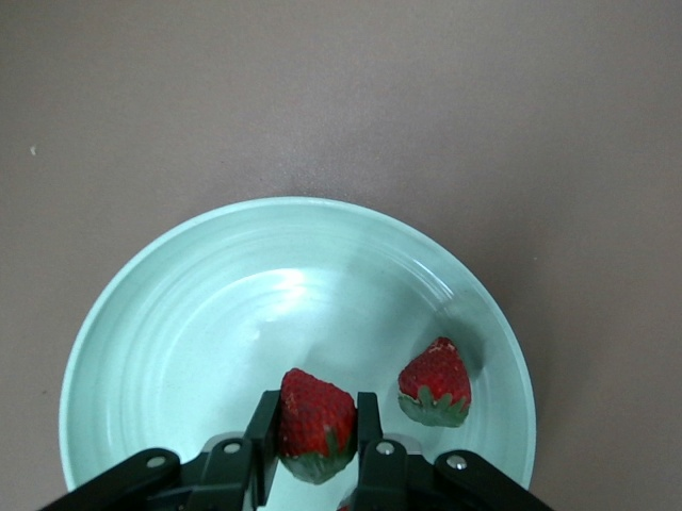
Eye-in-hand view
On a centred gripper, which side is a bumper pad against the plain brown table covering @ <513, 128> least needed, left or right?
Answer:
left
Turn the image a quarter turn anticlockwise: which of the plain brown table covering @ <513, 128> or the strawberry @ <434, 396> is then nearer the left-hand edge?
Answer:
the plain brown table covering
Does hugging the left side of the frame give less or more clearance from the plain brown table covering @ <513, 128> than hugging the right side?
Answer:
more
